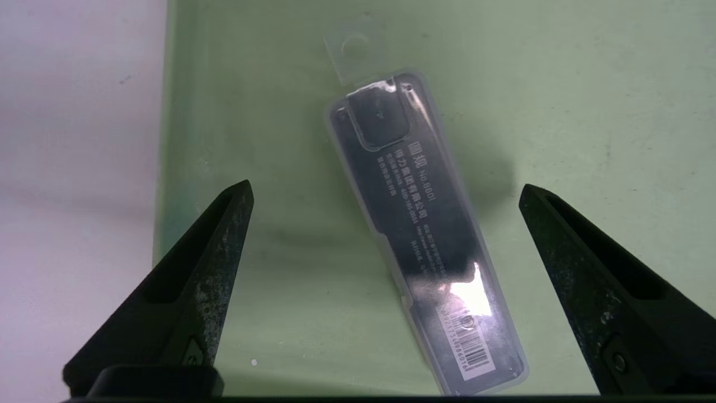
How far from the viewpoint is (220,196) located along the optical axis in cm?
10.7

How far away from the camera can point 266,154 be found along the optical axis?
13.2cm

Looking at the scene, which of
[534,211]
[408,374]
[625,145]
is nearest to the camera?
[534,211]

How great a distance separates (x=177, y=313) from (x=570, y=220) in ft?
0.327

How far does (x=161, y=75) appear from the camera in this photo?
0.418 ft

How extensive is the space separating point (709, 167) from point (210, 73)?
0.188 m

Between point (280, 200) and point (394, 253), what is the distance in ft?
0.153

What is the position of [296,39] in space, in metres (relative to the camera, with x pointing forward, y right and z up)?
(0.123, -0.021, 0.056)

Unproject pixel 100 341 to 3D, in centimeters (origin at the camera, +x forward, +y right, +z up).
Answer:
(6.5, -4.6, -2.5)

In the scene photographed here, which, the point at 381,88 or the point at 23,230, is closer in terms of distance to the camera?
the point at 381,88

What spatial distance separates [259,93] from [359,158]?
4.3 centimetres

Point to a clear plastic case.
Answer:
(425, 235)

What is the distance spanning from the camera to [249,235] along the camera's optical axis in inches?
5.46

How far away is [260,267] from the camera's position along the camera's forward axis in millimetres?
142

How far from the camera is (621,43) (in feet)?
0.413

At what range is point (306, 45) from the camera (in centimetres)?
12.4

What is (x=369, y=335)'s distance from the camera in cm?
15.0

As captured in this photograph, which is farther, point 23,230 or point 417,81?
point 23,230
